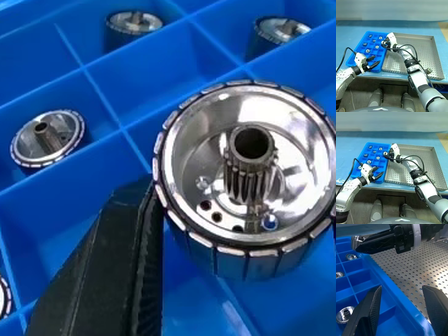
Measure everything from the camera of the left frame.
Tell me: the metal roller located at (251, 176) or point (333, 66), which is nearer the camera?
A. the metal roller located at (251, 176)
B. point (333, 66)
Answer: A.
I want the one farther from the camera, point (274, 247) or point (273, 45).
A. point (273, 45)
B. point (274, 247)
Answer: A.
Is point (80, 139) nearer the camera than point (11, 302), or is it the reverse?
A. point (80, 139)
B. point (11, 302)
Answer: B.
